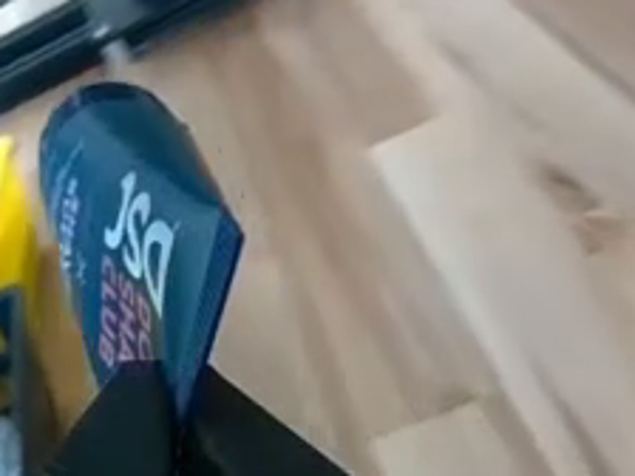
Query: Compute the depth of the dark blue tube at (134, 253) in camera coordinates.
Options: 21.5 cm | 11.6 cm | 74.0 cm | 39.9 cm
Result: 11.6 cm
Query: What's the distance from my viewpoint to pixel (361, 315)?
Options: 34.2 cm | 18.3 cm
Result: 34.2 cm
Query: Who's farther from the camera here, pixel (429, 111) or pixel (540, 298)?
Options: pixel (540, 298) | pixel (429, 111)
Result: pixel (429, 111)
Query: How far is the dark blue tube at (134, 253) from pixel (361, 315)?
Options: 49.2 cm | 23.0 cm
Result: 23.0 cm
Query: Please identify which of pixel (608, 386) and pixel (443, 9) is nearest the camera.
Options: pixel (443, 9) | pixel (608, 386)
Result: pixel (608, 386)
